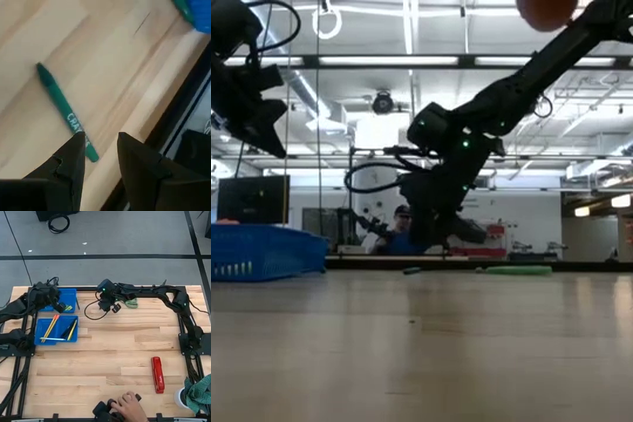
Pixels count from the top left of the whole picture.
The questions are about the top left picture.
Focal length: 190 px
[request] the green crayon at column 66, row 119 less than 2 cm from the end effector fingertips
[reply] no
